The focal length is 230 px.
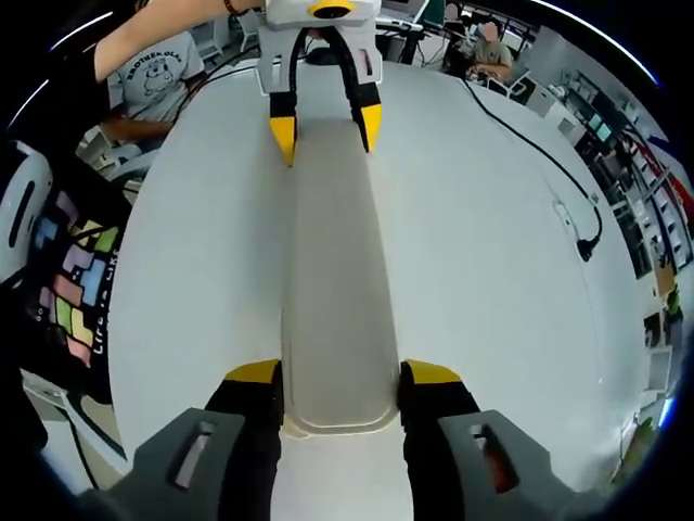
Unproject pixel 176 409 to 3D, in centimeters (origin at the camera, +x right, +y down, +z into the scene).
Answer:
(-12.1, 10.9, 10.3)

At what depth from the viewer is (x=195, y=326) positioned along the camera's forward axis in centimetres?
13.3

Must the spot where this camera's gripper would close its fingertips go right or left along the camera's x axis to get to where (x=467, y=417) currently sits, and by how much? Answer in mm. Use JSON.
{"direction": "right", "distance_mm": 29}

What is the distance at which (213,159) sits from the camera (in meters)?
0.199

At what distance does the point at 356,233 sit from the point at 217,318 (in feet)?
0.361

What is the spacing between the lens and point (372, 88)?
15.7cm

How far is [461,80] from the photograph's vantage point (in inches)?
16.26

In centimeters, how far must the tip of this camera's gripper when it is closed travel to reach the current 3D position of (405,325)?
3.9

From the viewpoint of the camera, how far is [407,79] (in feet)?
1.109

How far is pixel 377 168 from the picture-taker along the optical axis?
0.208m

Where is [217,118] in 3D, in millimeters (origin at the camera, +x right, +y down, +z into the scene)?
(-173, -192, 233)

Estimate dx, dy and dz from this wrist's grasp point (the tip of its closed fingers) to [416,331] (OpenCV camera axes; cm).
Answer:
(3.9, -0.5, 2.1)

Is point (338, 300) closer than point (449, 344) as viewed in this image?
Yes

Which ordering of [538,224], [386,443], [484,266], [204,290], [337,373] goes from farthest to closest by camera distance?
1. [538,224]
2. [484,266]
3. [204,290]
4. [386,443]
5. [337,373]

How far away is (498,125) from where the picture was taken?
315mm

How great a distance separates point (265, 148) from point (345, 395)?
0.751 ft

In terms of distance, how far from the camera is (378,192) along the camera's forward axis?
0.195 metres

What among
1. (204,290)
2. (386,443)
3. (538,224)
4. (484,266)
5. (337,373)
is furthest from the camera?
(538,224)

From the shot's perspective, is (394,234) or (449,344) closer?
(449,344)

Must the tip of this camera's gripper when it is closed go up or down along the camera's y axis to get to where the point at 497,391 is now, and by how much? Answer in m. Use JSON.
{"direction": "down", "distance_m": 0.051}

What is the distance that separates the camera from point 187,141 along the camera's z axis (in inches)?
8.32

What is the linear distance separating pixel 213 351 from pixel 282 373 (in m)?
0.071

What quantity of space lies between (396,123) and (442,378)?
283 millimetres

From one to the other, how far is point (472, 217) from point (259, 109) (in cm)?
29.2

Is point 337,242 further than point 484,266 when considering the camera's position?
No

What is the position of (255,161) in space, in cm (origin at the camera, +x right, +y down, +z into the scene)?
(-8.8, -9.7, 20.0)
